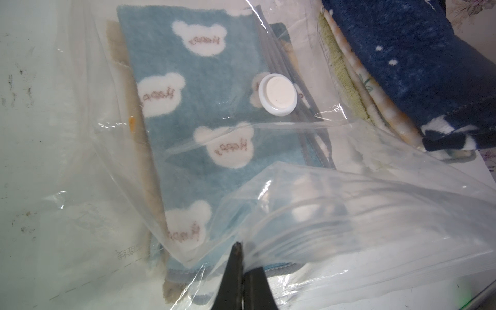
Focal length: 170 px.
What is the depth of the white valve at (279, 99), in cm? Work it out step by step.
Real span ≈ 4.8 cm
Opposite edges: (267, 75), (287, 114)
Span in pixels = √((287 − 267)² + (114 − 75)²) = 44 px
Depth = focal length × real span ÷ span in pixels = 170 × 4.8 ÷ 44 = 18.5 cm
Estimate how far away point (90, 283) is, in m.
0.184
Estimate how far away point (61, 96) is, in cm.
21.8
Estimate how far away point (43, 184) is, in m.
0.194
